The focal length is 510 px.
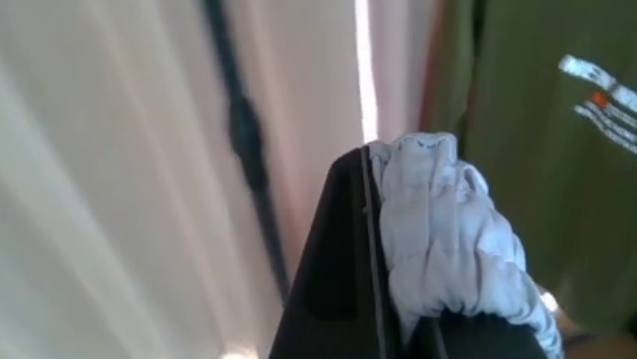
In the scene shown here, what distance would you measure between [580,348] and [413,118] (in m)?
0.743

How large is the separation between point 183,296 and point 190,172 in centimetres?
31.2

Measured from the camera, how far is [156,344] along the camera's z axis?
102.9cm

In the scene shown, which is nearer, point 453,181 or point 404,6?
point 453,181

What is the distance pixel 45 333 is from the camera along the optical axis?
3.016ft

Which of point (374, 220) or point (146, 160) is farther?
point (146, 160)

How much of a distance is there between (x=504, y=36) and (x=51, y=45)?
499mm

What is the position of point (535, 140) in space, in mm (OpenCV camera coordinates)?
(267, -48, 606)

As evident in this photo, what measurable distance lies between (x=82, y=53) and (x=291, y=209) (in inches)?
15.93

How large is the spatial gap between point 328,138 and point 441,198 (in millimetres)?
631

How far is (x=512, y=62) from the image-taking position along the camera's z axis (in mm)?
568

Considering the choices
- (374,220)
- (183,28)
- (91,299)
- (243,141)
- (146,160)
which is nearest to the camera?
(374,220)

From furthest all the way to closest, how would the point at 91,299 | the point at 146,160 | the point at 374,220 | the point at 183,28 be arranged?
the point at 91,299 → the point at 146,160 → the point at 183,28 → the point at 374,220

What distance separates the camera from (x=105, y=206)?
0.729 metres

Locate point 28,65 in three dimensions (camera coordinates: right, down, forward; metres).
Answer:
(-0.312, -0.122, 0.557)

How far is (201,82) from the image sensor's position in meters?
0.628

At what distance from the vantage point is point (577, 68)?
519 mm

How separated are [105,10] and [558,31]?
1.596 feet

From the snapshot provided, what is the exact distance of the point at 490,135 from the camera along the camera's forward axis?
65.1 cm

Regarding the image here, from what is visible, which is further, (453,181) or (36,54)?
(36,54)

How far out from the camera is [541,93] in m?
0.564

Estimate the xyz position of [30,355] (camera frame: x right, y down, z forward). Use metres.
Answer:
(-0.534, 0.327, 0.946)

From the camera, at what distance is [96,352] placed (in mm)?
1023
